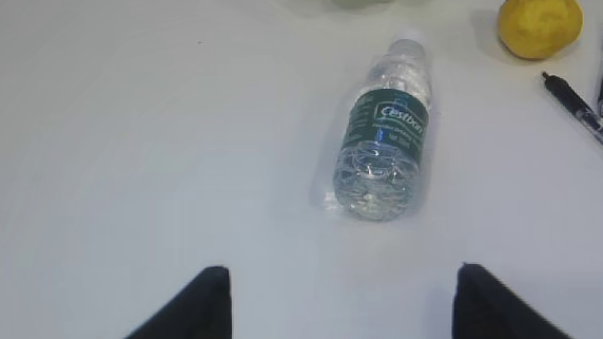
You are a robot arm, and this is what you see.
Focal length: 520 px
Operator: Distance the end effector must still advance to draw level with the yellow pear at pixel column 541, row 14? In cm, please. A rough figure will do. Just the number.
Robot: 36
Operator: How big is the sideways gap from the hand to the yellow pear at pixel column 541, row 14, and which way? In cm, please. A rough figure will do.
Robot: right 17
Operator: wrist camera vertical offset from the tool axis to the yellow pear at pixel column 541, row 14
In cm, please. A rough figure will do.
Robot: up 3
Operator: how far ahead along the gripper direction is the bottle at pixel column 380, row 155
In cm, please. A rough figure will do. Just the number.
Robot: 23
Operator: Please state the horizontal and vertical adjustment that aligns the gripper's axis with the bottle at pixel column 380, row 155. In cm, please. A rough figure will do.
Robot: right 3, down 5
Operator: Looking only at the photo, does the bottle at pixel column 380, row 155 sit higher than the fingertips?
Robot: yes
